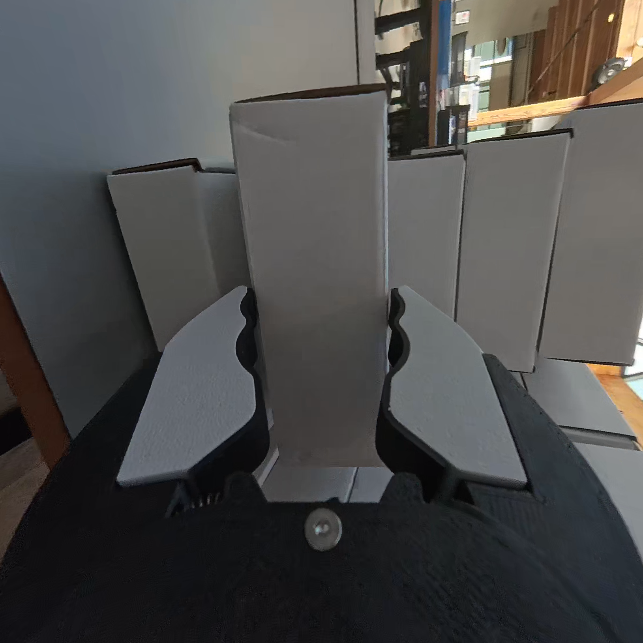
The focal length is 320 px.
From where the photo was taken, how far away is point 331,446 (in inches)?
5.98

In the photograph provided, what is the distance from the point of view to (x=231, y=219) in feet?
0.50

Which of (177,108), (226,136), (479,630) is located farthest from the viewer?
(226,136)

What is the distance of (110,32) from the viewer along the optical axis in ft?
0.48

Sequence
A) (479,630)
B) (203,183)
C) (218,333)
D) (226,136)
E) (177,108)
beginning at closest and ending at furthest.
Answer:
1. (479,630)
2. (218,333)
3. (203,183)
4. (177,108)
5. (226,136)

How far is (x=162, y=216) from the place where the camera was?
14.4 cm

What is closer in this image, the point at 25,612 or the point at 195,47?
the point at 25,612

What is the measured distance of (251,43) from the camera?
0.25m

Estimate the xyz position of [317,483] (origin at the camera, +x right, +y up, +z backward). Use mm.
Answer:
(-3, -94, -193)

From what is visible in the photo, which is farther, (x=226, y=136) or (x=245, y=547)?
(x=226, y=136)

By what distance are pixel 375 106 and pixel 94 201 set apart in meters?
0.13

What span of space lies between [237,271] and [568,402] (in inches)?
9.94

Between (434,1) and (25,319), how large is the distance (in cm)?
203.1

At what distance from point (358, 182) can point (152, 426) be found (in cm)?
9.2

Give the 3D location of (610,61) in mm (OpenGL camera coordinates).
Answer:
(4190, 3796, -4427)

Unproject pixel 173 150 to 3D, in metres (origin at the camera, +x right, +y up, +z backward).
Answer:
(-0.088, 0.103, -0.185)

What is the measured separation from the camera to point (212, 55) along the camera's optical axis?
0.685 ft

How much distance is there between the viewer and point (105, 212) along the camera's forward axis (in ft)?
0.49

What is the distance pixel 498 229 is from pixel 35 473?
1094 millimetres

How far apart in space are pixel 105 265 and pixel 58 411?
69 mm

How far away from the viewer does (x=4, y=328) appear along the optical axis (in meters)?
0.12

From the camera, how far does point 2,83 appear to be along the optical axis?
0.367ft

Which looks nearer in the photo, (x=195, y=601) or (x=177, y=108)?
(x=195, y=601)
